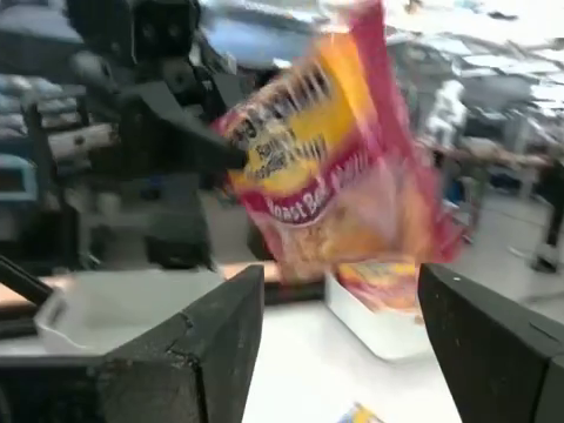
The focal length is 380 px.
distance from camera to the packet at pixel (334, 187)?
0.196 m
